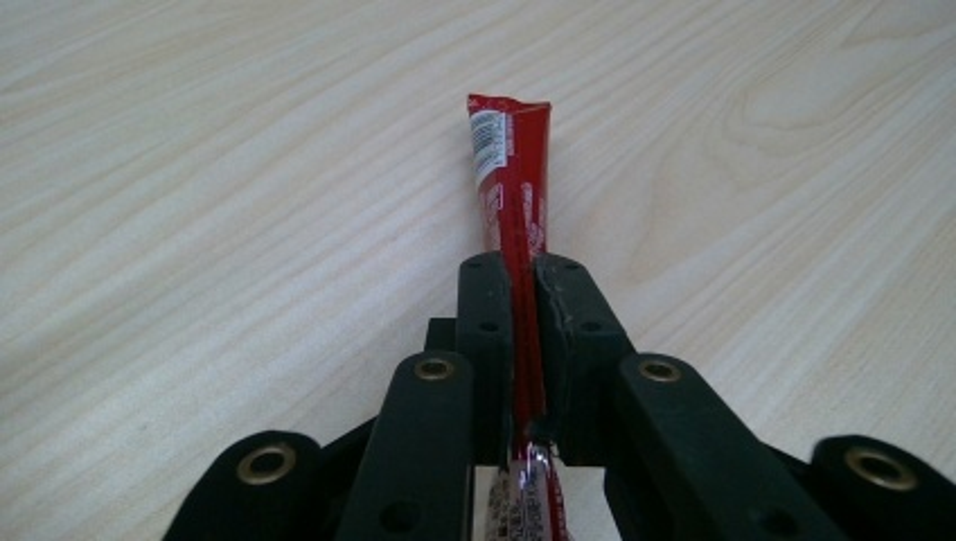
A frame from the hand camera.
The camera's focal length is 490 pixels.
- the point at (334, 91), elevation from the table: 0.000 metres
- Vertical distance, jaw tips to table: 0.030 metres
